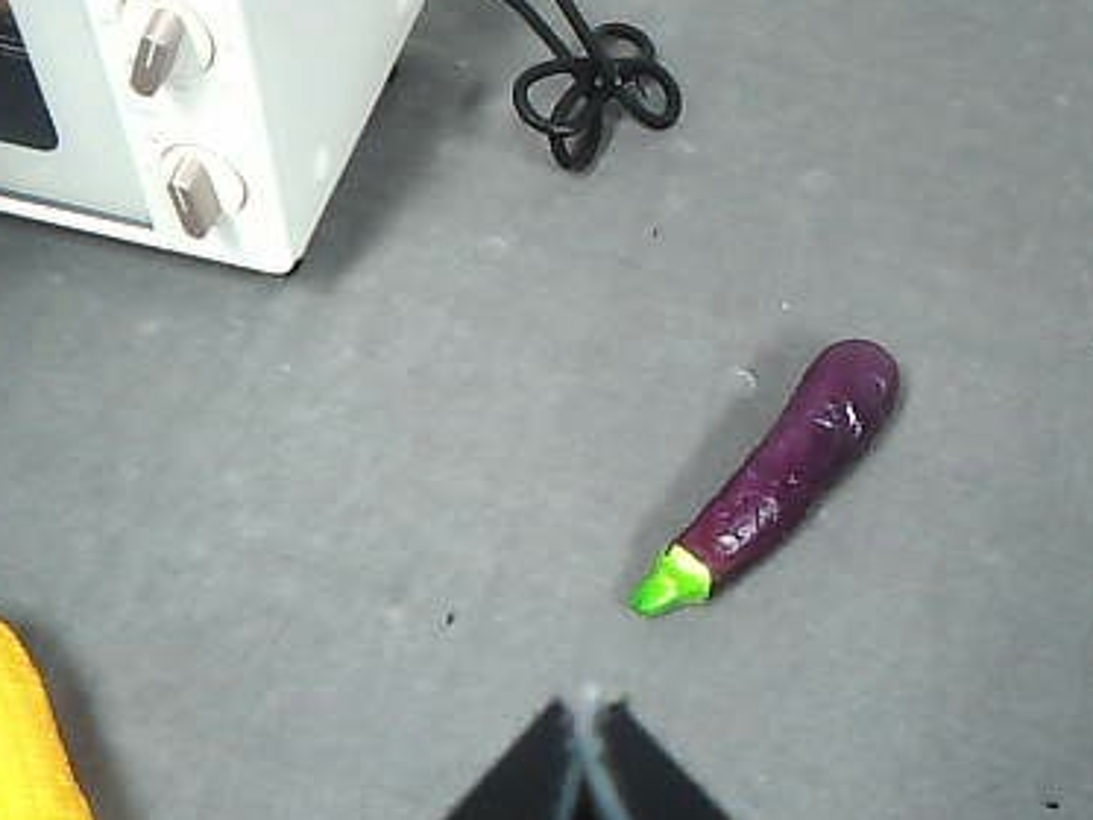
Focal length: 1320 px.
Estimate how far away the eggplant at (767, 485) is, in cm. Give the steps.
Actual size ≈ 3.4 cm
Opposite edges: (742, 466), (805, 514)
Size in the image = √((805 - 742)² + (514 - 466)²) = 79 px
Depth = focal length · actual size / size in the image = 1320 · 3.4 / 79 = 56.8 cm
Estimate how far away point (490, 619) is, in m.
0.541
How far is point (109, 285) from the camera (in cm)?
62.3
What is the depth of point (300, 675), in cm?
52.2
